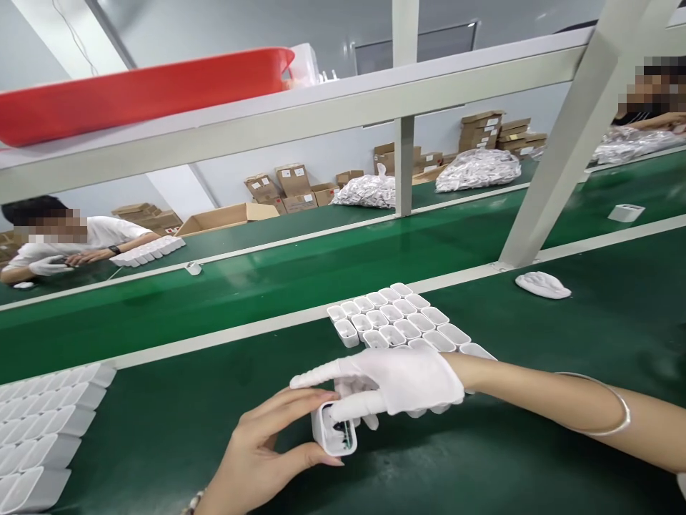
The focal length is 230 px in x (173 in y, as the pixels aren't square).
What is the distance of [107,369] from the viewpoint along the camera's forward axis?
1.268ft

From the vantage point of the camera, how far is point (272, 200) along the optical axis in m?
3.081

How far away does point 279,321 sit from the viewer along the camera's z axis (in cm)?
44.6

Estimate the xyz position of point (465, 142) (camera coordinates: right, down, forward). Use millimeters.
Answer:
(1894, -2416, 3956)

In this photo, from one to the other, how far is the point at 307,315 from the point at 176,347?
0.279 metres

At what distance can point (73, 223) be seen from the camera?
33.94 inches

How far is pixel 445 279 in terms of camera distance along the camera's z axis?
1.718 feet

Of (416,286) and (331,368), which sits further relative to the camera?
(416,286)

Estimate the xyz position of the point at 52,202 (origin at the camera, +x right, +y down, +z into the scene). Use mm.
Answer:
(-1241, -315, 799)

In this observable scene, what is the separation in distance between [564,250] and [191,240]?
128.9 cm

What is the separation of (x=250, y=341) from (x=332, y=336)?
16.1 cm

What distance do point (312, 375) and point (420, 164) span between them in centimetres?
416.3

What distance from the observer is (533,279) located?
1.564ft

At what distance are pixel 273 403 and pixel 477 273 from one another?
507 millimetres

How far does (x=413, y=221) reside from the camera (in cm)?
84.2

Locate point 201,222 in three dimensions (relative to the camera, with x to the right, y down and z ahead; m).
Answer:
(-0.976, -0.325, 1.441)

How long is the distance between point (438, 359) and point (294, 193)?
11.076 feet

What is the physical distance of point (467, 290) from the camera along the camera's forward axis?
19.42 inches

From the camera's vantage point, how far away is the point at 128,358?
1.323 feet
